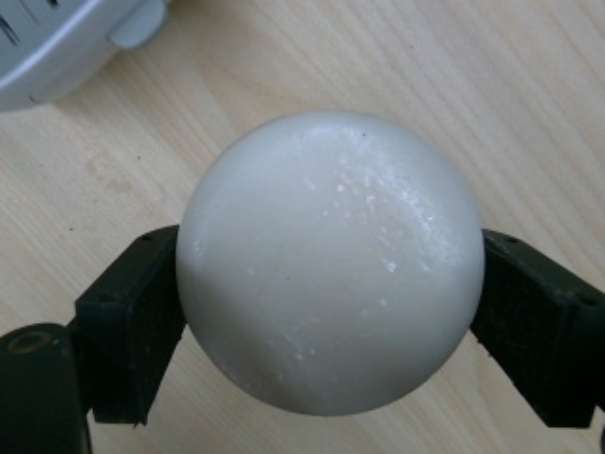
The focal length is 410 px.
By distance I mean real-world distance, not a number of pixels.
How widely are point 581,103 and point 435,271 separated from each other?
148 mm

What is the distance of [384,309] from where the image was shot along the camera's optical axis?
0.07m

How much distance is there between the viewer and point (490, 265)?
8.5 centimetres

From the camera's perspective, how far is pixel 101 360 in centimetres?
6.5

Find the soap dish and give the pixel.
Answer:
(8, 48)

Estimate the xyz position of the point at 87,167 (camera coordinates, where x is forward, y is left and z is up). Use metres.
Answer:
(0.166, 0.089, 0.025)

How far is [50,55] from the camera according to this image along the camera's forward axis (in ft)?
0.35

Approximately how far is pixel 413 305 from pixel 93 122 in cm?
14.9

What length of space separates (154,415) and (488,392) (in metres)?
0.16

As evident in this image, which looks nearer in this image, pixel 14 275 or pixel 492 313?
pixel 492 313

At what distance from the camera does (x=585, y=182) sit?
0.589 feet

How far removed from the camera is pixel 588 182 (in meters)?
0.18

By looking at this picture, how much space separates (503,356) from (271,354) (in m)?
0.05

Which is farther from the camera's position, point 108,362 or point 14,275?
point 14,275

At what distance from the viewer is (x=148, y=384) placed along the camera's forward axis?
7.1 cm

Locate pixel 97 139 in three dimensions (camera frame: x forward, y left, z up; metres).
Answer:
(0.164, 0.084, 0.036)

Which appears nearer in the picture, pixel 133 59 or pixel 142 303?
pixel 142 303

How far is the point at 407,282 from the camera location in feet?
0.24
